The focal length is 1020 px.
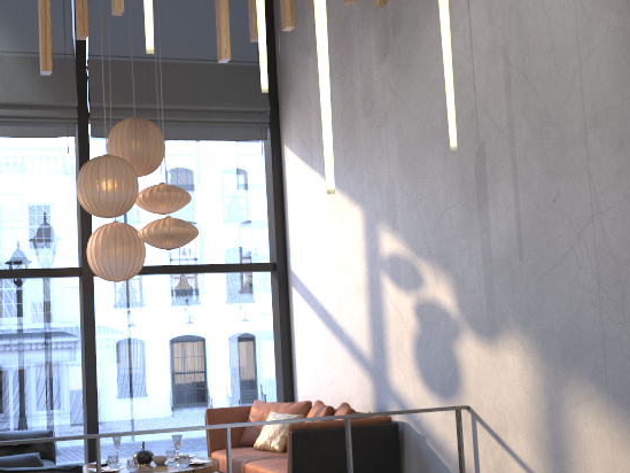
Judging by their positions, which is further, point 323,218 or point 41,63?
point 323,218

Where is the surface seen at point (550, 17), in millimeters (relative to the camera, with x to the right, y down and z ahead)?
(1286, -1199, 5663)

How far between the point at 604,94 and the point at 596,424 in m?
1.69

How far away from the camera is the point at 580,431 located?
18.0 ft

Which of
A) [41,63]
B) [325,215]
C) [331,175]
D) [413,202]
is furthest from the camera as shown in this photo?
[325,215]

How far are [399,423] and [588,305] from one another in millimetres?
2393

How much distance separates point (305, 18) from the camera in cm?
900

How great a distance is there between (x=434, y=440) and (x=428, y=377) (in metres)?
0.42

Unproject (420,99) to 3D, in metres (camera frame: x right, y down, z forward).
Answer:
(0.72, -0.94, 7.06)

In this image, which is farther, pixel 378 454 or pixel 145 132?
pixel 145 132

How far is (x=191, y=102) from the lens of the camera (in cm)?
930

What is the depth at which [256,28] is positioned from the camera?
666 cm

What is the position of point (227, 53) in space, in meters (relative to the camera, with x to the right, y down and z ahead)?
(-0.57, -1.19, 6.57)

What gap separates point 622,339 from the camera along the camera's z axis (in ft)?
16.9

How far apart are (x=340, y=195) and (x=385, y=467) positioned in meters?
2.27

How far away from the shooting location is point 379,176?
7675mm

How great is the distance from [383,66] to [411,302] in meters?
1.77

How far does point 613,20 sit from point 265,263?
16.2 feet

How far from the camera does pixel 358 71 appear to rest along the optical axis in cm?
799

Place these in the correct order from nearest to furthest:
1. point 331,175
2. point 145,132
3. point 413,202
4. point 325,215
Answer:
point 331,175 < point 413,202 < point 145,132 < point 325,215

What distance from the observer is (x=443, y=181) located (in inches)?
267

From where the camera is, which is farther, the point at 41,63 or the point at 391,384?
the point at 391,384

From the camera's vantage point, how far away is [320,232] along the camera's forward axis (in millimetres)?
8758
